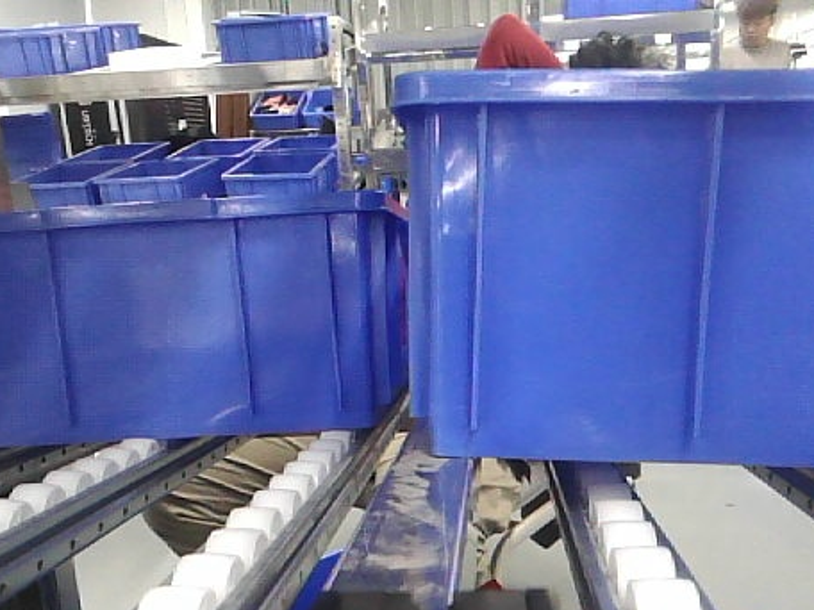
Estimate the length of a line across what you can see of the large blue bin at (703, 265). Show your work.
Physical size ≈ 17.3 cm
Endpoints: (703, 74), (703, 459)
Size in the image = 459 − 74 = 385 px
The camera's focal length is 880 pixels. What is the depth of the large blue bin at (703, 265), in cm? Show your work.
Depth = focal length × physical size / size in the image = 880 × 17.3 / 385 = 39.5 cm
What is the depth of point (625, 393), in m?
0.42
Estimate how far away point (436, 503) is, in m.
0.37
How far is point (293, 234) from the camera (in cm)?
59.9
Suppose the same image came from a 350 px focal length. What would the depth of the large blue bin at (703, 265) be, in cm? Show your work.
Depth = focal length × physical size / size in the image = 350 × 17.3 / 385 = 15.7 cm
